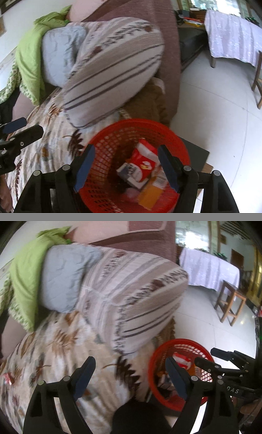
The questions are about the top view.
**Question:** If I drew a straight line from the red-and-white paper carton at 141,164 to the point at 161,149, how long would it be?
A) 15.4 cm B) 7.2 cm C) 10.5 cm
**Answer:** A)

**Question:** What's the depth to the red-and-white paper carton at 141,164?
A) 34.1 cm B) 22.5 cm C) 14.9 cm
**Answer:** B)

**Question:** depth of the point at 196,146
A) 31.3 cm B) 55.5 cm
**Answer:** A)

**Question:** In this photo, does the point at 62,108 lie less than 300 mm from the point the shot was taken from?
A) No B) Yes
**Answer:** A)

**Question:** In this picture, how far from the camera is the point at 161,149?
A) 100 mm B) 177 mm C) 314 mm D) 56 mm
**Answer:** A)

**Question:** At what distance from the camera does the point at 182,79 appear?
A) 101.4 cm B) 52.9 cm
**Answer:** A)

